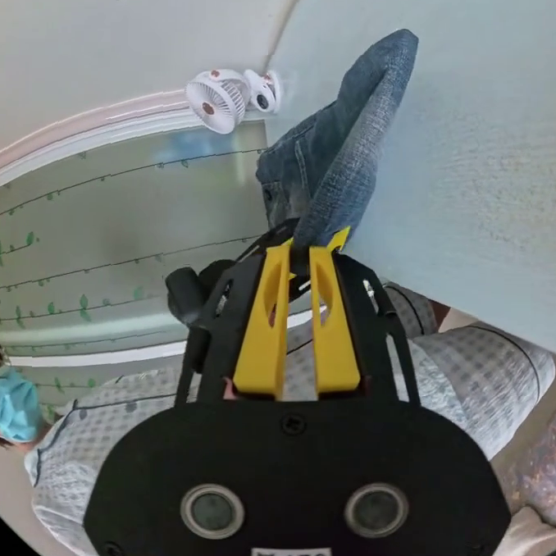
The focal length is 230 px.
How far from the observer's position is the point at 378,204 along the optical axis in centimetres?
32.1

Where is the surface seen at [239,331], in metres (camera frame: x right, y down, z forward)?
(-0.013, 0.018, 0.078)

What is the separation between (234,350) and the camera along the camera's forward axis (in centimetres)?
7.3

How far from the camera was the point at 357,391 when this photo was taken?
2.44 inches

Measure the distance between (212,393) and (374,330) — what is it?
0.06 meters

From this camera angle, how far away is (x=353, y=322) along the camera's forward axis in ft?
0.25

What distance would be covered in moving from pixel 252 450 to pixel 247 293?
0.06 metres

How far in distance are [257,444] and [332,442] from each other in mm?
17

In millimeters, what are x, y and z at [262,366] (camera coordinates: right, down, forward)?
(-5, 27, 69)

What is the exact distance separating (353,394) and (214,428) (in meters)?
0.04

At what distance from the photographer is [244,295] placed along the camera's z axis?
0.296 ft

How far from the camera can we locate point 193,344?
76mm

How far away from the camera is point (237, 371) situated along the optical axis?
0.07 m

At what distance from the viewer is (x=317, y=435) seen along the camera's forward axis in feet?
0.15

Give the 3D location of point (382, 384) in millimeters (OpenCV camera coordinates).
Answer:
(29, 32, 60)

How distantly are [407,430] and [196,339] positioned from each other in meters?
0.07

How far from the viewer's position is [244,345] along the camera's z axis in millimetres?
75

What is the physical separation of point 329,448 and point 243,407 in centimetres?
2.2
